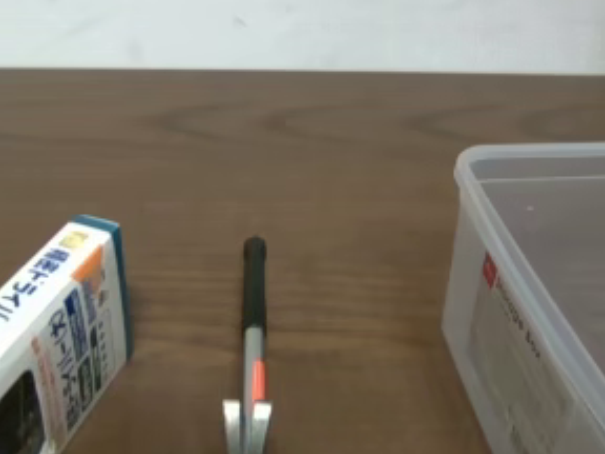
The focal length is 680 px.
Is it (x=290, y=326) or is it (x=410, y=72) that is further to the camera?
(x=410, y=72)

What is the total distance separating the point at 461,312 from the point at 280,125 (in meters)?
0.259

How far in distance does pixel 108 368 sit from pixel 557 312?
0.192 m

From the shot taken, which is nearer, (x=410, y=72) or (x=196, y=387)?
(x=196, y=387)

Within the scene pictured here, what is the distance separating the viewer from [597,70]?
635 millimetres

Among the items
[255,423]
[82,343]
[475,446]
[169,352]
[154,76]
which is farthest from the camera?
[154,76]

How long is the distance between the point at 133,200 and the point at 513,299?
0.879 ft

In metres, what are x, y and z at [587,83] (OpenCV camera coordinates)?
(0.260, -0.131, 0.627)

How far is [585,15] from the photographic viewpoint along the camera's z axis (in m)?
0.602

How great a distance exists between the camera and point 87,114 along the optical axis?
52.9 cm

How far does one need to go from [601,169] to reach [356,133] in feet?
0.776

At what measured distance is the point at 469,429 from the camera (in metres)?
0.305

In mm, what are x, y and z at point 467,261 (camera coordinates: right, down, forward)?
(71, 15, 296)

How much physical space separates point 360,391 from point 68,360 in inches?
5.25

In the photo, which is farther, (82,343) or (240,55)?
(240,55)

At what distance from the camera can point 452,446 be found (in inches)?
11.69

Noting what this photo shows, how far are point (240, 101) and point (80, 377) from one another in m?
0.328

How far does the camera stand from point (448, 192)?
0.467 metres

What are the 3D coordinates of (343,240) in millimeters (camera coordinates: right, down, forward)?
(25, 9, 416)

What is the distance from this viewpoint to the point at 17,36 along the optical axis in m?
0.574

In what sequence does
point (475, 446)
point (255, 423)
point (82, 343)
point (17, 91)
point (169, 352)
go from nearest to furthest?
point (255, 423)
point (82, 343)
point (475, 446)
point (169, 352)
point (17, 91)

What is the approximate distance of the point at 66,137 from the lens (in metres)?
0.497

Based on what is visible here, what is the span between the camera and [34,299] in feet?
0.797
